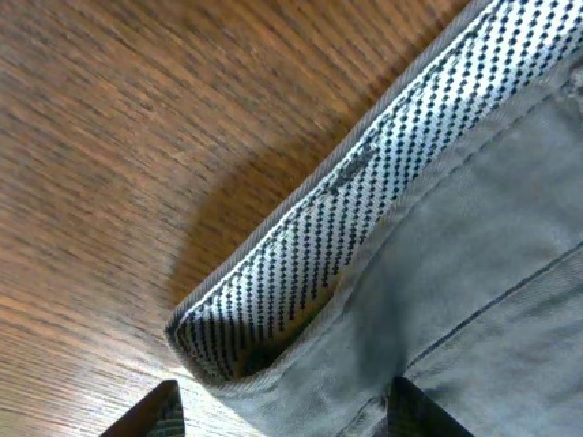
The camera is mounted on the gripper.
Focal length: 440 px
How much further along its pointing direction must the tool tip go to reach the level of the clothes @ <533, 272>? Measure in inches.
0.7 in

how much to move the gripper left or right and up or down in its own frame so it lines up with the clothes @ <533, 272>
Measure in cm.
5.7 cm right, 2.2 cm up

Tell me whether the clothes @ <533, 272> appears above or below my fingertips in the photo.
above

